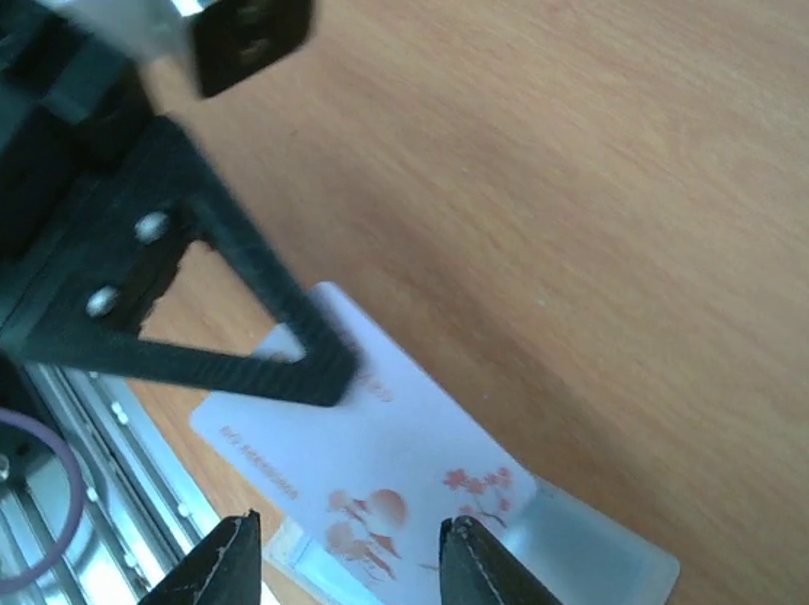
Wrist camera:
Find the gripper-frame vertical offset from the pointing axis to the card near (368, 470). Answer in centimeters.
down: 3cm
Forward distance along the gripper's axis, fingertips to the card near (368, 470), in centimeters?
5cm
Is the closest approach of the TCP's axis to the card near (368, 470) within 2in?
yes
